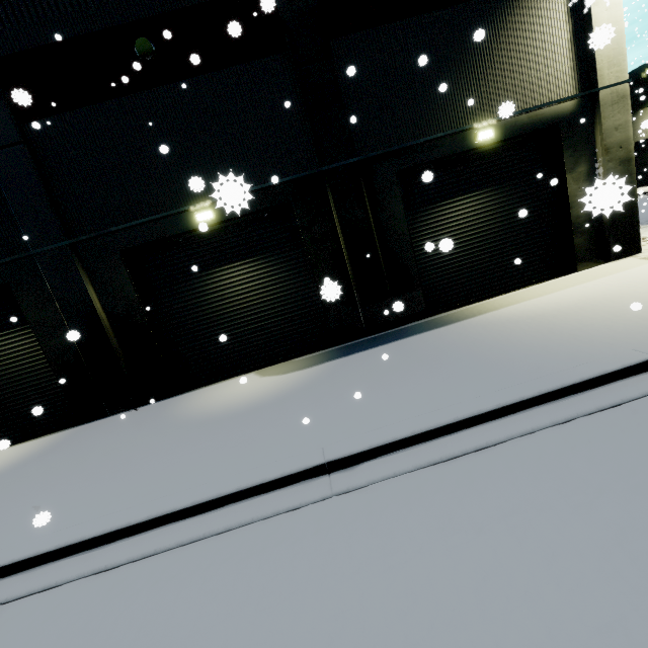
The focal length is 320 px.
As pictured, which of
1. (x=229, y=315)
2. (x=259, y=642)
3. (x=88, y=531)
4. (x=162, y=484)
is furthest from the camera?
(x=229, y=315)

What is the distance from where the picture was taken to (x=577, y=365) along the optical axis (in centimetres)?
508

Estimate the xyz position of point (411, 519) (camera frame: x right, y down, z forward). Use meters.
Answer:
(0.96, 2.14, 3.54)

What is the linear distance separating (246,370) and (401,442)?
6.63m

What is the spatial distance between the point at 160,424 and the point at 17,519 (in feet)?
9.01

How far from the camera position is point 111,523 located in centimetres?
450

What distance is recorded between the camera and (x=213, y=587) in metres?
3.45

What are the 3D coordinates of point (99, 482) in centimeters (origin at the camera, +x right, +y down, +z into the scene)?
(-404, 285, 583)

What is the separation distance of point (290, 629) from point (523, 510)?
8.16 feet

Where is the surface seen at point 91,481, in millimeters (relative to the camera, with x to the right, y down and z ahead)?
(-4275, 2897, 5961)

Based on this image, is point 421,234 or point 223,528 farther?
point 421,234

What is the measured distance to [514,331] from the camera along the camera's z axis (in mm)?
7023

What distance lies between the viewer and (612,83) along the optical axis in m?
9.04

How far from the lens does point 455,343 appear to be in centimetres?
732

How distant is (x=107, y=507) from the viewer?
4.98 metres

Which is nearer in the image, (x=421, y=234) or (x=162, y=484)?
(x=162, y=484)

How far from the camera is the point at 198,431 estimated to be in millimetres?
6699

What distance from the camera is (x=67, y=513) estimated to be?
5.14 metres

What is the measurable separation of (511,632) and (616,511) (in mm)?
1561

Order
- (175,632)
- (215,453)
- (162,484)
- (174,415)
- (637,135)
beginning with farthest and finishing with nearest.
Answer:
1. (637,135)
2. (174,415)
3. (215,453)
4. (162,484)
5. (175,632)

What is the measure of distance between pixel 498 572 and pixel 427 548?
624 mm

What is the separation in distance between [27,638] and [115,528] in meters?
1.17

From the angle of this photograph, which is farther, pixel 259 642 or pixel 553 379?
pixel 553 379
